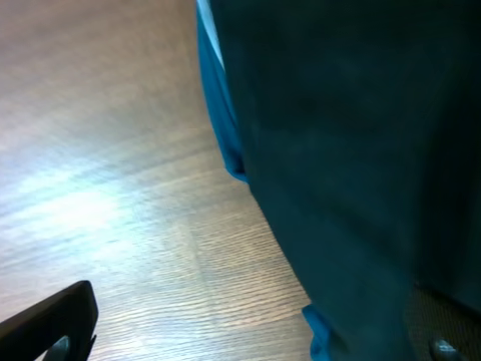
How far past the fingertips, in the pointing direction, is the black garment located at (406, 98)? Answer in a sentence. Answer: Looking down the gripper's axis, the fingertips are behind the black garment located at (406, 98) by 7.4 cm.
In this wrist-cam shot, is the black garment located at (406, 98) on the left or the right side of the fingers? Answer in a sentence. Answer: The black garment located at (406, 98) lies to the gripper's right.
